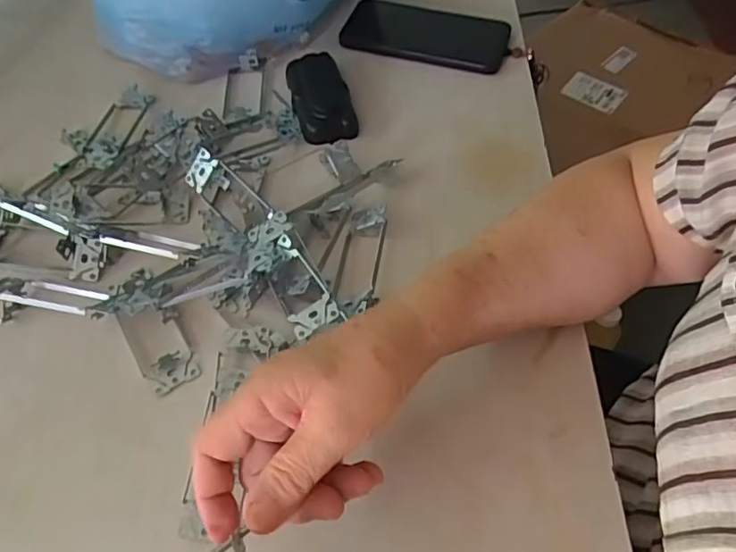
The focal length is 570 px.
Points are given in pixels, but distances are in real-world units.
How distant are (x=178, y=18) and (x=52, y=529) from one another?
429 mm

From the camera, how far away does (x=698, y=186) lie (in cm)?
32.9

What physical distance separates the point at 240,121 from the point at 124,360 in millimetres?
245

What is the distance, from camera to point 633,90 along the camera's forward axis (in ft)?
3.494

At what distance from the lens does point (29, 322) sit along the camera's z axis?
0.422 m

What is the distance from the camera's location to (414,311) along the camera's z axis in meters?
0.314

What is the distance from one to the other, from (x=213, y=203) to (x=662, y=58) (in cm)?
99.5

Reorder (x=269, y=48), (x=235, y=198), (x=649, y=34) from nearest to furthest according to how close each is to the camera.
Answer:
1. (x=235, y=198)
2. (x=269, y=48)
3. (x=649, y=34)

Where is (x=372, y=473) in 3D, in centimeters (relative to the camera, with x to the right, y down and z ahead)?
(0.2, 10.6, 30.8)

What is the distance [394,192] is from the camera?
0.475 m

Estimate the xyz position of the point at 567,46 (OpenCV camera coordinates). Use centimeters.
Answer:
(39.8, -45.7, 114.3)

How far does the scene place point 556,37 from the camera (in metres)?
1.141

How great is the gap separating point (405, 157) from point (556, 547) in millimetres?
326

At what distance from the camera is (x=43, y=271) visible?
1.453ft

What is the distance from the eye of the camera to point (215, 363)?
1.299 ft

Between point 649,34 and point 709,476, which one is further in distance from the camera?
point 649,34

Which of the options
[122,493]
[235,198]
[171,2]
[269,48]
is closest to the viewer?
[122,493]

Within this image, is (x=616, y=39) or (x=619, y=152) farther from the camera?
(x=616, y=39)

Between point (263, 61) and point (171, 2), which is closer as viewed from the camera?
point (171, 2)

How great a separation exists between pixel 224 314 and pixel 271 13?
12.05 inches

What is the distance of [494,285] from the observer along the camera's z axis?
0.340 meters

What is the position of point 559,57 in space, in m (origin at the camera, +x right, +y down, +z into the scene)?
(0.381, -0.434, 1.139)

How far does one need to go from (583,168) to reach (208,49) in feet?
1.211
